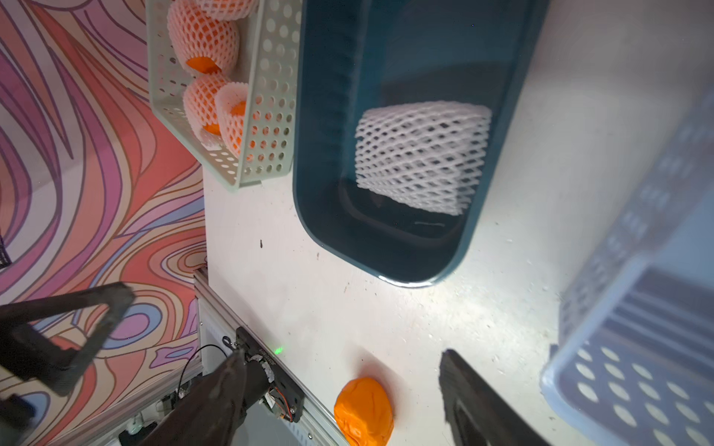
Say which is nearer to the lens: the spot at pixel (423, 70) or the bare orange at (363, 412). The spot at pixel (423, 70).
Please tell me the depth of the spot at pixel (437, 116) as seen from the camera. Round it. About 18 centimeters.
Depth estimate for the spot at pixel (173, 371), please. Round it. About 69 centimeters.
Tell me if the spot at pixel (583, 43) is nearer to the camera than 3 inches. No.
